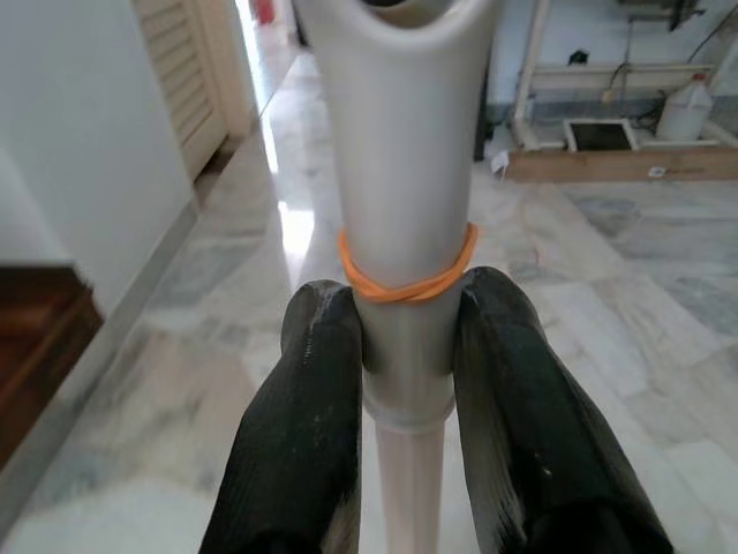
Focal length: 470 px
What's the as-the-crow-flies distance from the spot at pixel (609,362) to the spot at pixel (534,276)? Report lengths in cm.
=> Just about 31.4 centimetres.
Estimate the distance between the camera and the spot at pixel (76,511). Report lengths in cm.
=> Close to 82.3 centimetres.
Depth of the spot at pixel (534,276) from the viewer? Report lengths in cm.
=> Around 125.2 centimetres.
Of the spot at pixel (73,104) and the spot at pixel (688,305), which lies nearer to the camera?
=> It looks like the spot at pixel (73,104) is nearer.
